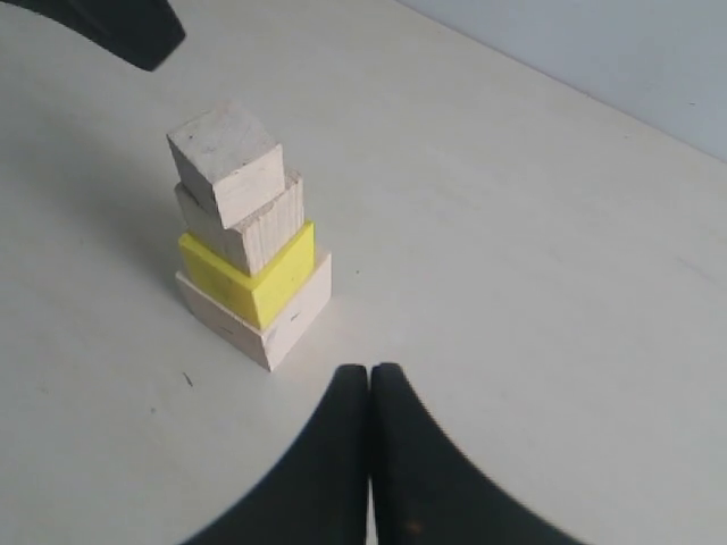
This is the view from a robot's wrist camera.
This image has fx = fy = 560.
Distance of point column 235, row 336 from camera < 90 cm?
Yep.
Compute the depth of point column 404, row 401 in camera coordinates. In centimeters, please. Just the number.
9.8
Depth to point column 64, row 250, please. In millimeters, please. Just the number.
493
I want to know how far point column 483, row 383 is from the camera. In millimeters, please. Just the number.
453
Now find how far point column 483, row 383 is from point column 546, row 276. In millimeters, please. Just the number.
120
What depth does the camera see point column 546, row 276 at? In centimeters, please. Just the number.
50.5
